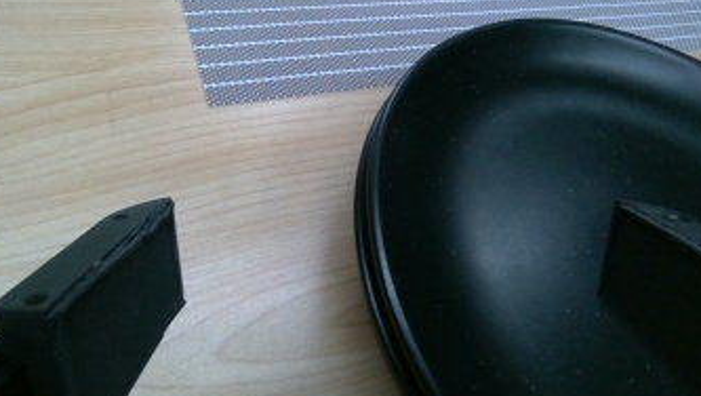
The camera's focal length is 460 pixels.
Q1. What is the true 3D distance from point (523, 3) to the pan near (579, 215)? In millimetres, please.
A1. 175 millimetres

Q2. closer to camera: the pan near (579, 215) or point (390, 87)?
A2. the pan near (579, 215)

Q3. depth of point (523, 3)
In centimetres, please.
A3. 29.4 centimetres

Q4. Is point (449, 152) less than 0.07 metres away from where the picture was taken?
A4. no

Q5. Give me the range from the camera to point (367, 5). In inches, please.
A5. 10.2 inches

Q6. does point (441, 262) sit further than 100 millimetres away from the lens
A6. yes

